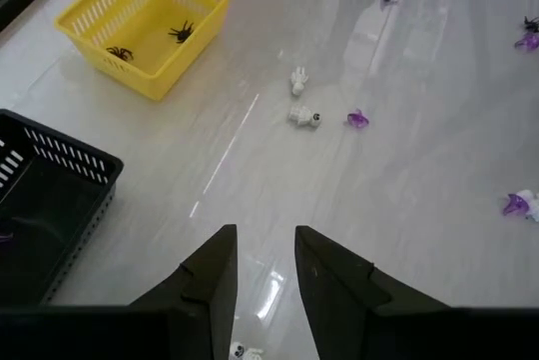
Q: If the wrist camera were rolled a full turn about its viewing axis before the shot, which side of the black spider at (177, 34) would the little white skeleton at (298, 75) appear on, left or right? Return JSON.
A: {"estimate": "right"}
Q: If the photo were rotated a quarter turn clockwise, would the black spider at (177, 34) end up nearer the bottom or top? Return JSON.
A: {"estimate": "top"}
